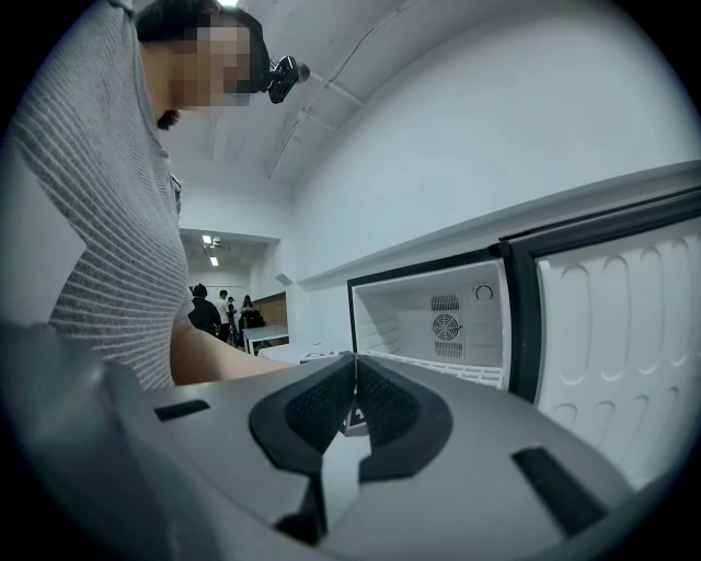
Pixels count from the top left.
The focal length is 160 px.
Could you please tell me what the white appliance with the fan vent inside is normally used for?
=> Keeping food and drinks cold
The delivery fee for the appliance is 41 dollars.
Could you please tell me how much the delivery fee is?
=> The delivery fee is 41 dollars.
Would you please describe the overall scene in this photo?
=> A gripper with dark jaws is seen up close in a room with plain white walls. A person in a grey striped top with a device on their head stands on the left, and a small appliance with a white interior stands open on the right. In the background, a few other people and some tables are visible through a wide opening.
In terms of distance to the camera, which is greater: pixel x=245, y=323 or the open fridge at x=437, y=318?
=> Pixel x=245, y=323.
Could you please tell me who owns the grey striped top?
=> I'm afraid the photo can't show who owns the top, so I can't tell.
